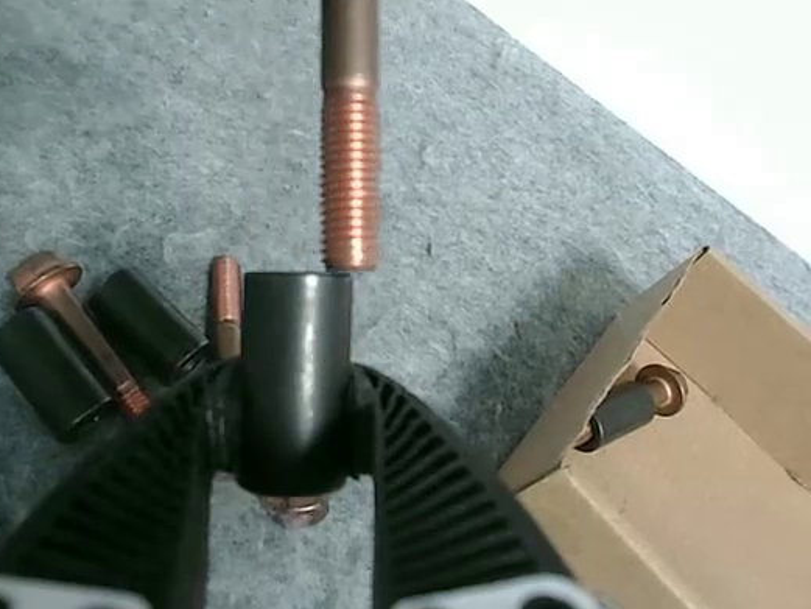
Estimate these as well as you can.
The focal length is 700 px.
**Question:** Width of the sleeve near 296,371 please.
**Answer:** Maybe 0.7 inches.

**Question:** Estimate the actual length of the sleeve near 296,371.
**Answer:** 1.4 inches end to end.

